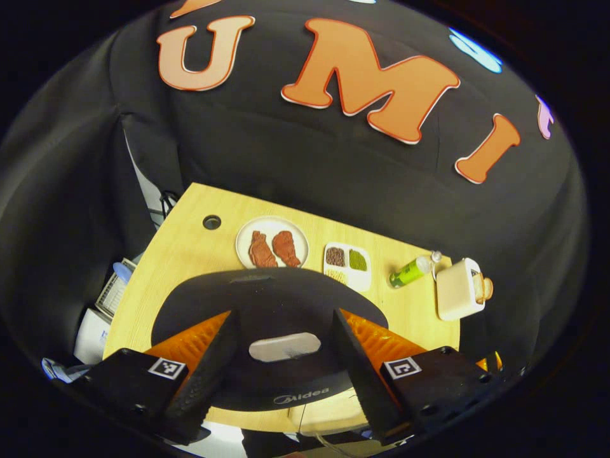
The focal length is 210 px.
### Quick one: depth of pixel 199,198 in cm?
around 63.2 centimetres

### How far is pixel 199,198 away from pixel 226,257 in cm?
around 28.4 centimetres

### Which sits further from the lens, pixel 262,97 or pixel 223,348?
pixel 262,97

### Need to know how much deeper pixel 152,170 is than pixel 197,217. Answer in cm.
around 15.1 centimetres

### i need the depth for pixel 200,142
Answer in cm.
around 54.9 centimetres

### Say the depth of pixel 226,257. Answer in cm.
around 52.1 centimetres

